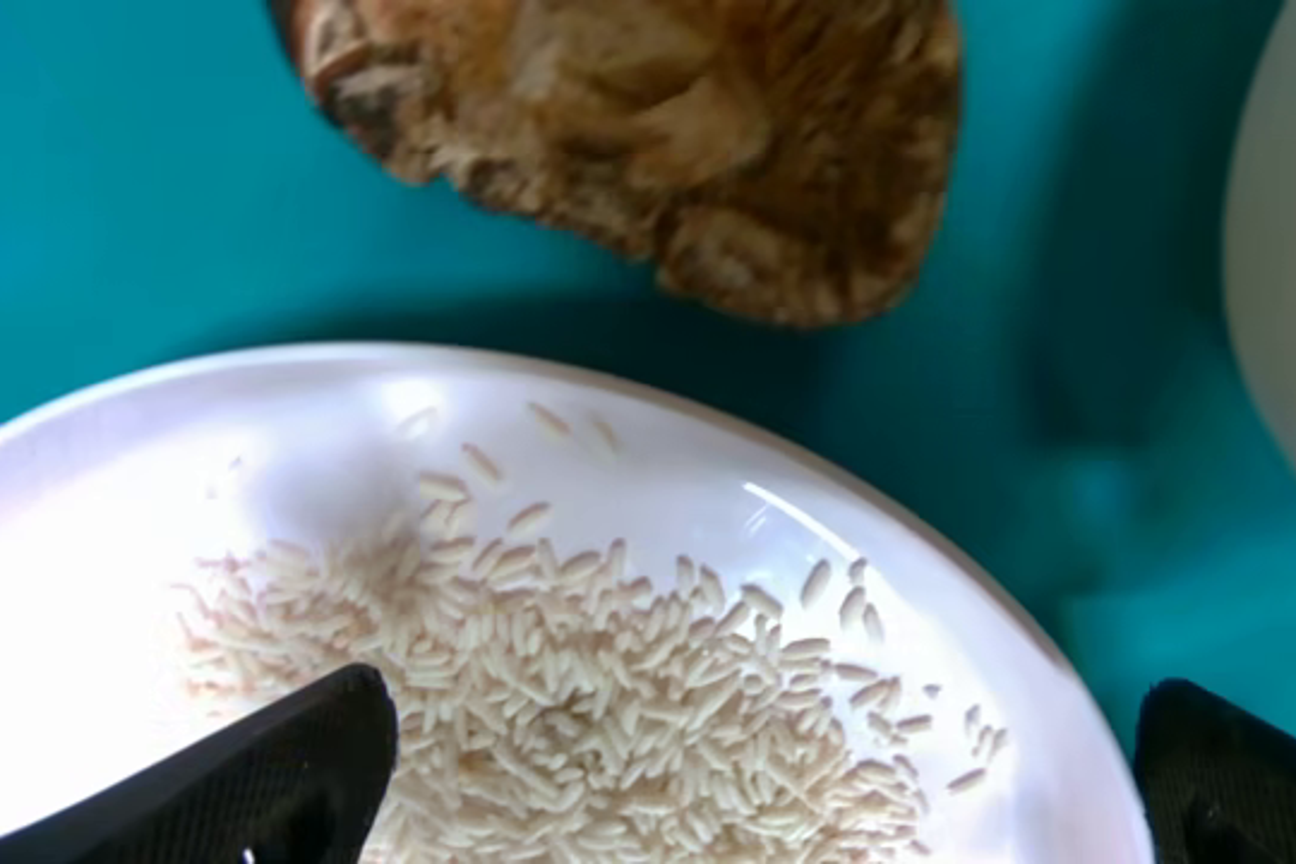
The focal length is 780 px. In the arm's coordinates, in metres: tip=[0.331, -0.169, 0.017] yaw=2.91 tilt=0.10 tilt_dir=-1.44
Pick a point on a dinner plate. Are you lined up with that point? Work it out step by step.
Dinner plate: pixel (250, 454)
Where the gripper would land: (765, 647)
Error right in the picture: about -0.065 m
Error up in the picture: about 0.027 m
Picture right, in the arm's axes = (cos(yaw), sin(yaw)) = (cos(2.91), sin(2.91)) = (-0.973, 0.230)
Picture up, in the arm's axes = (-sin(yaw), cos(yaw)) = (-0.230, -0.973)
Move = error right * picture right + error up * picture up = -0.065 * (-0.973, 0.230) + 0.027 * (-0.230, -0.973) = (0.057, -0.041) m
New position = tip + move = (0.331, -0.169) + (0.057, -0.041) = (0.388, -0.210) m
Distance to move = sqrt(0.057^2 + (-0.041)^2) = 0.070 m
Lined up (within 0.02 m)? 0.070 >= 0.02, so no
